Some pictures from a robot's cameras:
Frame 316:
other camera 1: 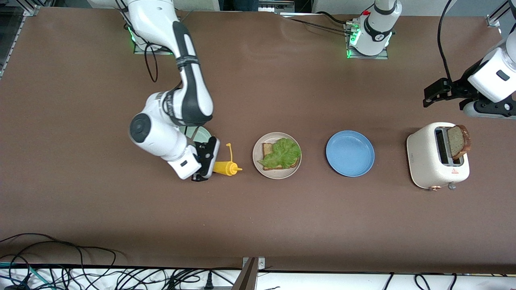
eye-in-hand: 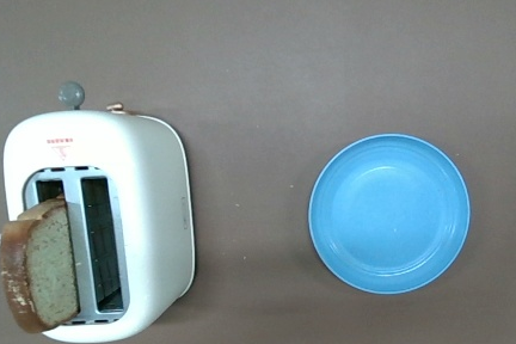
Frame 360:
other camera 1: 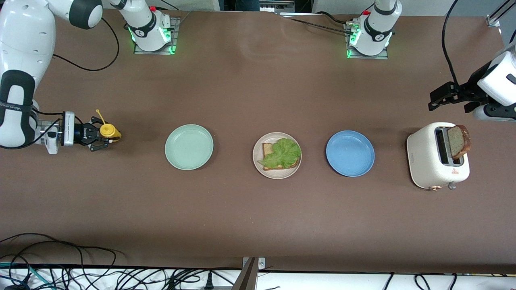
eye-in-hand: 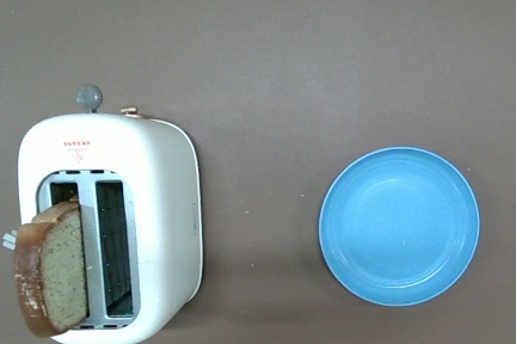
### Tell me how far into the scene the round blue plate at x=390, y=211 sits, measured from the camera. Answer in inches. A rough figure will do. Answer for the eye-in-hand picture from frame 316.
Maybe 23 in.

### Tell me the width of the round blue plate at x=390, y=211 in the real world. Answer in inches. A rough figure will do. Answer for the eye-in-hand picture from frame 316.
Looks like 8 in.

